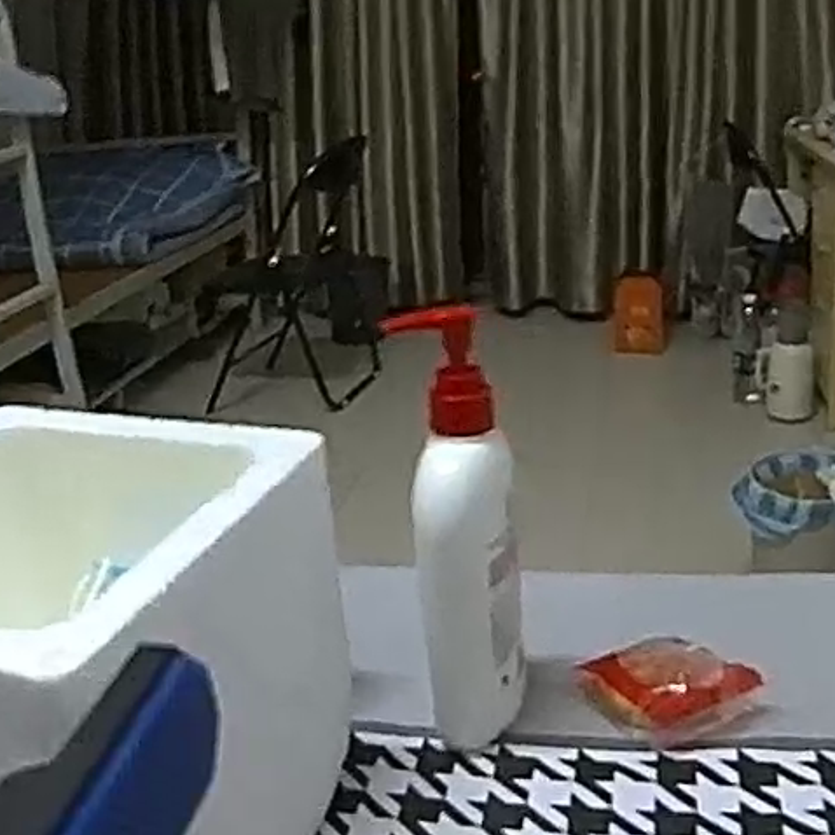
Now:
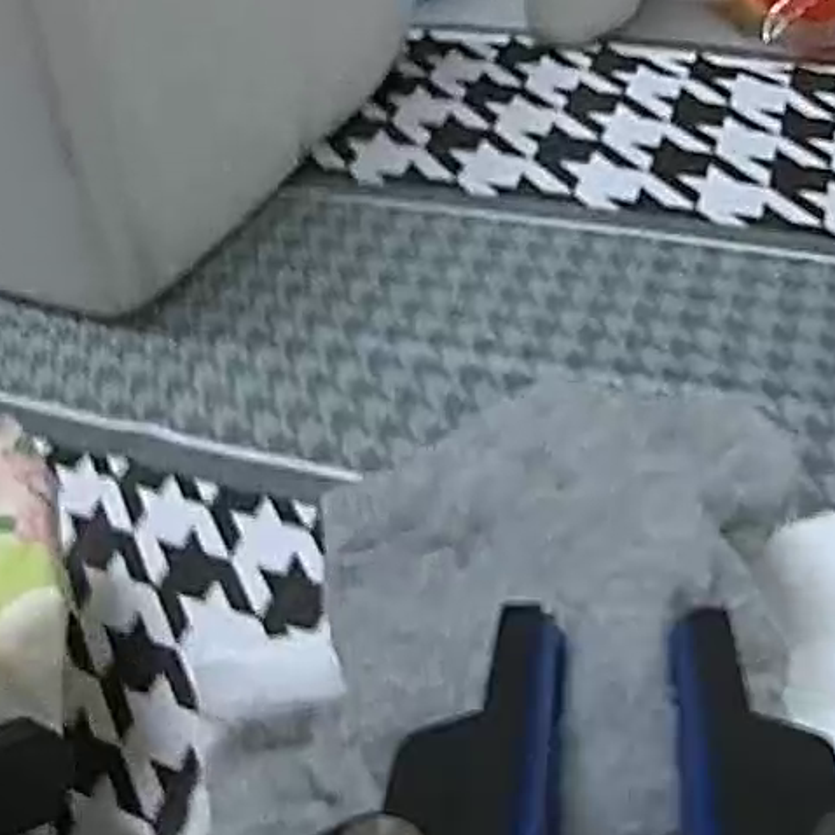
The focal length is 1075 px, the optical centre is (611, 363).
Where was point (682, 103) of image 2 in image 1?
[574, 812]
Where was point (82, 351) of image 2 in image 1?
out of view
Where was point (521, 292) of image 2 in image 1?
out of view
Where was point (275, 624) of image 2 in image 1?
out of view
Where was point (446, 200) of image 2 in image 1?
out of view
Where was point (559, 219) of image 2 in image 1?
out of view
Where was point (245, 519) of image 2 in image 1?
out of view
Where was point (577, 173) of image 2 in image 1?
out of view
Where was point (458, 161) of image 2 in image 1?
out of view
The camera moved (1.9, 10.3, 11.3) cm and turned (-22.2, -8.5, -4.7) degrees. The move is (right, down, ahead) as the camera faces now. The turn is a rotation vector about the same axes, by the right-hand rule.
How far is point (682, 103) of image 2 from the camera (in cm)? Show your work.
Match in image 1: (574, 812)
Lens distortion: too large to triangulate
Estimated depth ≈ 35.1 cm
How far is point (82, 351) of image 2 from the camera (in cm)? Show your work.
Match in image 1: out of view, so can't triangulate
Estimated depth ≈ 25.2 cm
